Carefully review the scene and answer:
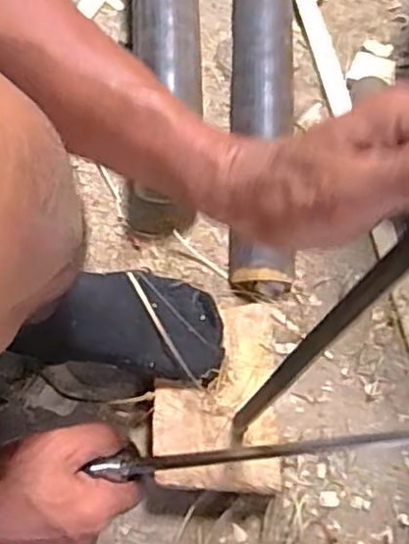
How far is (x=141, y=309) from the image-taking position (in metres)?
0.592

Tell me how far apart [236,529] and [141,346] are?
0.648 ft

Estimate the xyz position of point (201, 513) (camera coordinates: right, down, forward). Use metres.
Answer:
(-0.003, 0.228, 0.625)

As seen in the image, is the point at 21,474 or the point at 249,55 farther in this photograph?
the point at 249,55

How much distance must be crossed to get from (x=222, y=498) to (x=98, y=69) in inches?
17.55

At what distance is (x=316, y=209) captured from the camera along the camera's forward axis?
270mm

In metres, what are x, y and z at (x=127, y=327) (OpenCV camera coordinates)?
(-0.069, 0.050, 0.581)

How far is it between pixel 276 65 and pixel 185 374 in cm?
36.8

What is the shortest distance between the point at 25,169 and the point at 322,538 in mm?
550

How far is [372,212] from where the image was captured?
0.854ft

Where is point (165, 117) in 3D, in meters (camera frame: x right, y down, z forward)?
(-0.019, -0.076, 0.316)

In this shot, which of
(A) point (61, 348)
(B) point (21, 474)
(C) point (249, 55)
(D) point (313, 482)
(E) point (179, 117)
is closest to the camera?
(E) point (179, 117)

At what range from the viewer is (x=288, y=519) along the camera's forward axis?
24.00 inches

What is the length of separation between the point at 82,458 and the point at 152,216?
318 mm

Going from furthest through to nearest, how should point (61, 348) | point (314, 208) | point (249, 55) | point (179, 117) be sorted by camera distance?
point (249, 55), point (61, 348), point (179, 117), point (314, 208)

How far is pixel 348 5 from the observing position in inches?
30.07

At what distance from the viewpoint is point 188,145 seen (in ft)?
1.014

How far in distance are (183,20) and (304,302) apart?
1.059 feet

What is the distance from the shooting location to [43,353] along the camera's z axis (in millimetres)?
552

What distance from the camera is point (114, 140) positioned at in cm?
32.4

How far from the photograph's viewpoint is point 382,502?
24.58 inches

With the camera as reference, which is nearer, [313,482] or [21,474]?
[21,474]

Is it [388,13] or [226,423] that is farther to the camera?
[388,13]
